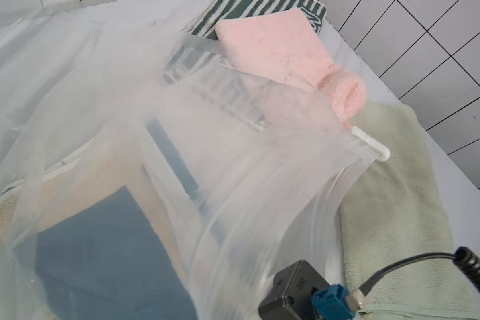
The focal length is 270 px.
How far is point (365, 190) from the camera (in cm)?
39.7
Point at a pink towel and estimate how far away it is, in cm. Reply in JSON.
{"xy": [273, 45], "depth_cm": 43.5}
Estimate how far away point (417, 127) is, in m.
0.46
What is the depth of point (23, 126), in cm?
30.9
